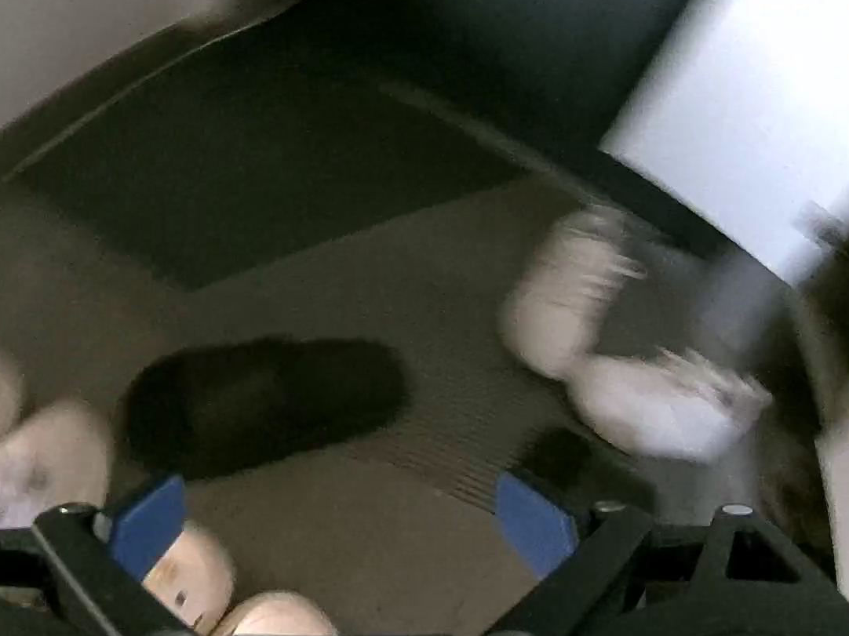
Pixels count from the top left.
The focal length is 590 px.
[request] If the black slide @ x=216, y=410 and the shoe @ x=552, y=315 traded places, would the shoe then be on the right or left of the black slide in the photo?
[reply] Left.
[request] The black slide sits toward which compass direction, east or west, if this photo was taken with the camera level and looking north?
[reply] West.
